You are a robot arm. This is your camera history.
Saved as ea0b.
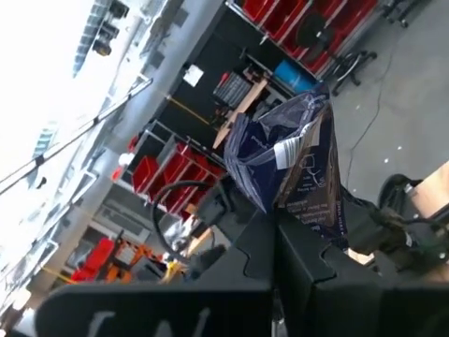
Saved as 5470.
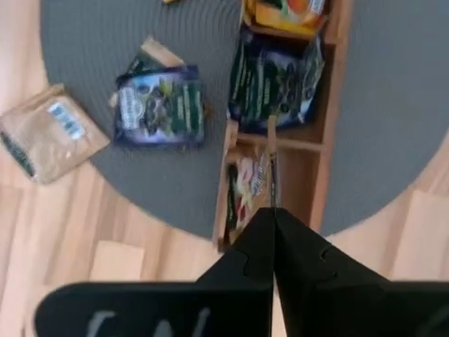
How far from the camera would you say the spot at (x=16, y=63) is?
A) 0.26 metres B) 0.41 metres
A

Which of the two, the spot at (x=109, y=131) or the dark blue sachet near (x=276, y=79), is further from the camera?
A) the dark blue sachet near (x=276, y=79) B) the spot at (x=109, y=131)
B

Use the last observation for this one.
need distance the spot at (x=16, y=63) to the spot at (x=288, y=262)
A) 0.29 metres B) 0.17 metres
A

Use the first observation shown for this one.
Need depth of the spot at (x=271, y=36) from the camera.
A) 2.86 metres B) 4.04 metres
B

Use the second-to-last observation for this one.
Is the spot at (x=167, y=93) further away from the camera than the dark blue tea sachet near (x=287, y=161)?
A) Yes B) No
A

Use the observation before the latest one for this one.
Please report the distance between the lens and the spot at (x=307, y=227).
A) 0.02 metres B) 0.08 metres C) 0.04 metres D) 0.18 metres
B

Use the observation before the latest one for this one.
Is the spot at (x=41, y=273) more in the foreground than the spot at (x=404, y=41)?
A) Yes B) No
B

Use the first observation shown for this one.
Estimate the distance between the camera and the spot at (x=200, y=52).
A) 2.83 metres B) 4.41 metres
B

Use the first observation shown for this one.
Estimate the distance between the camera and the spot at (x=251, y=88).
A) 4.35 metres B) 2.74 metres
A

